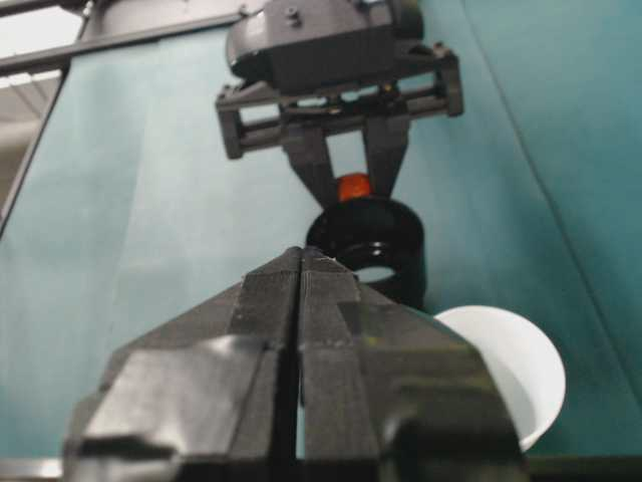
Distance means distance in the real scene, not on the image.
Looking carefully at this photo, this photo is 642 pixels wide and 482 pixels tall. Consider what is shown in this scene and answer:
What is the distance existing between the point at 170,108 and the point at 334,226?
1.070 ft

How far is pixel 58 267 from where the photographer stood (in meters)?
0.51

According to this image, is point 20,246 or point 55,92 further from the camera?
point 55,92

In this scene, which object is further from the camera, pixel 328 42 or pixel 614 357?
pixel 614 357

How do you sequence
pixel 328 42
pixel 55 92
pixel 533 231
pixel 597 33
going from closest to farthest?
pixel 328 42 < pixel 533 231 < pixel 597 33 < pixel 55 92

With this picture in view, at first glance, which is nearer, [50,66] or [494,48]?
[494,48]

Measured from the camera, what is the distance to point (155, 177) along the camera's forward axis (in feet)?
1.86

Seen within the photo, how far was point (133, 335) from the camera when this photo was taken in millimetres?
444

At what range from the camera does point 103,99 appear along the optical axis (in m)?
0.68

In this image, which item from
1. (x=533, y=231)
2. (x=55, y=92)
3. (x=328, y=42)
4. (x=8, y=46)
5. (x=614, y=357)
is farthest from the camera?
(x=8, y=46)

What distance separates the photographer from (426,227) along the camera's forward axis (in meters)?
0.47

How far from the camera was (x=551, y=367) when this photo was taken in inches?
11.93

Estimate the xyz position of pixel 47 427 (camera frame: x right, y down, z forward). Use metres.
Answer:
(-0.185, 0.102, 0.402)

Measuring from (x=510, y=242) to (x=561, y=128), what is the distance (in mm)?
142

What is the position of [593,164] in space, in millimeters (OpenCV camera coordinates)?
(203, -83, 489)

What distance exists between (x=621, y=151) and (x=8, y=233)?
1.708 feet

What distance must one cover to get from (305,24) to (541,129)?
28.7cm

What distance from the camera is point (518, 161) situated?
0.51 meters

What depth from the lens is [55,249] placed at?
521 millimetres

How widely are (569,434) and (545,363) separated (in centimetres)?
6.4

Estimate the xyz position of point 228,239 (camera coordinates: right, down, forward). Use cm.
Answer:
(-8.3, -2.4, 49.5)

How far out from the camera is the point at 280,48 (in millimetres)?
311

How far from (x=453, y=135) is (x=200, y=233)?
230 mm
